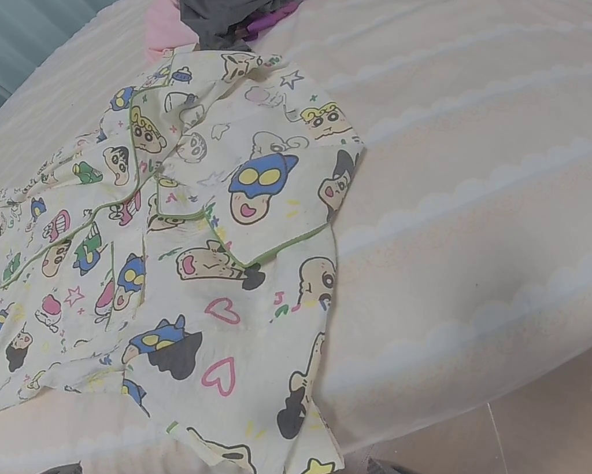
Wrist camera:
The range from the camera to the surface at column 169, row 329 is 6.5 inches.
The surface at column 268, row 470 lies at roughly 5.1 inches from the camera.
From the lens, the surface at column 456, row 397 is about 6.1 inches away.
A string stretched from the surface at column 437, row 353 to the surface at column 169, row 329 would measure 6.3 inches.
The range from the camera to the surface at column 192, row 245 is 7.9 inches.
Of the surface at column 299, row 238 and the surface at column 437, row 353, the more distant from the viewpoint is the surface at column 299, row 238.
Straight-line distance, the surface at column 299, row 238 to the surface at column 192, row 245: 2.9 inches.
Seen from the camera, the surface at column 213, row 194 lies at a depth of 8.5 inches.
